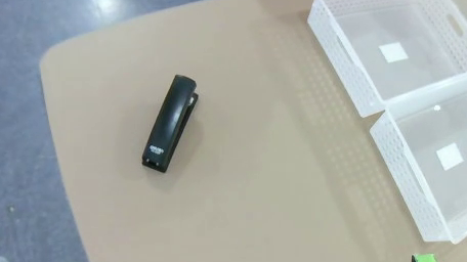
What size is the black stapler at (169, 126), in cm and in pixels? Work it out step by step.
True size: about 11.9 cm
Edge pixels: (151, 167), (190, 79)
Apparent size = sqrt((190 - 151)^2 + (167 - 79)^2) = 96 px
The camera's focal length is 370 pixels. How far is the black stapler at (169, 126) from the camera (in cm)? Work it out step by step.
Distance = focal length * true size / apparent size = 370 * 11.9 / 96 = 45.9 cm
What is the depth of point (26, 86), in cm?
130.2
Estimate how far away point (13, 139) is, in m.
1.229
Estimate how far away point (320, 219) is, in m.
0.499
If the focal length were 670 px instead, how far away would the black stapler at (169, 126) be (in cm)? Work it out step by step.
Distance = focal length * true size / apparent size = 670 * 11.9 / 96 = 83.1 cm
